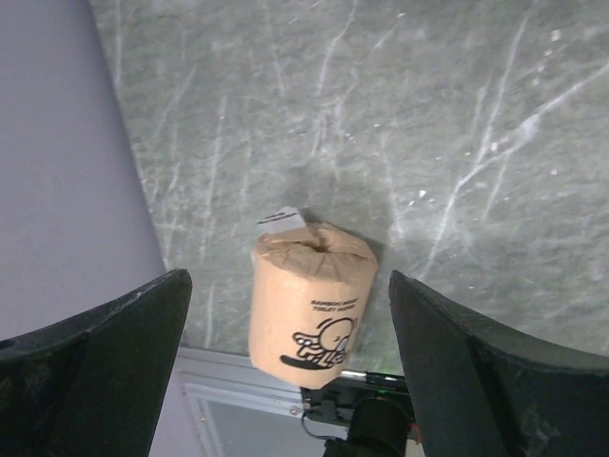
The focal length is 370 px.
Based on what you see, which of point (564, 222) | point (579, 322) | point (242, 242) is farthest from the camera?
point (242, 242)

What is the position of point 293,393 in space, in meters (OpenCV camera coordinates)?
(-0.013, 0.209, 0.478)

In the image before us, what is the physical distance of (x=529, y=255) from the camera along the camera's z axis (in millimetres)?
319

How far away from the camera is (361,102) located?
12.52 inches

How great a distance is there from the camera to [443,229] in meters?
0.336

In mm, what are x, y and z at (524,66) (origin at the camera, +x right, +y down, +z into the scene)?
(162, -121, 270)

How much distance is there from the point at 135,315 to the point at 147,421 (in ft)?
0.108

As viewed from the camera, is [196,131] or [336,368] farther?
[196,131]

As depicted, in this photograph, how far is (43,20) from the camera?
0.346 meters

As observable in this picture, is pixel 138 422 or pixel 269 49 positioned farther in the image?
pixel 269 49

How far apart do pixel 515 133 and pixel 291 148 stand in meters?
0.189

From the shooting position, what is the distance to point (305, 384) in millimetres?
324

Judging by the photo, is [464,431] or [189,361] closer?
[464,431]

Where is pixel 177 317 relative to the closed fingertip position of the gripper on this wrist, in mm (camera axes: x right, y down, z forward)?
(-45, 11, -21)

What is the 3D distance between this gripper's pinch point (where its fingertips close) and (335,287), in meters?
0.139

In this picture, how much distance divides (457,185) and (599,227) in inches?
4.46

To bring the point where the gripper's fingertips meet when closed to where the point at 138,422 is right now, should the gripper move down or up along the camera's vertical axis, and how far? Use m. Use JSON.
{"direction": "down", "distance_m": 0.031}

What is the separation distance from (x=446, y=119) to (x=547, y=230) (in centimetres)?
12.5

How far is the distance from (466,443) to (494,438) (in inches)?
0.48

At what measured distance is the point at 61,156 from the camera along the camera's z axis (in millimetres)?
364

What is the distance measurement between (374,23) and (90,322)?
11.69 inches

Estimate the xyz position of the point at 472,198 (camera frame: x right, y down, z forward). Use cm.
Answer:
(14.5, -2.8, 31.7)

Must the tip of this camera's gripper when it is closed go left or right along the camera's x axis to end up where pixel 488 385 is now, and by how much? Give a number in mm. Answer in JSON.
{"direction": "right", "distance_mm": 39}

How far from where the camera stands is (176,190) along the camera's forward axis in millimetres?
420

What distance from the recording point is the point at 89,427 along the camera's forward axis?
0.236ft

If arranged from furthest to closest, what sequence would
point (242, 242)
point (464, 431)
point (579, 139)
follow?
point (242, 242)
point (579, 139)
point (464, 431)

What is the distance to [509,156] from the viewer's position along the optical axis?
0.296 m
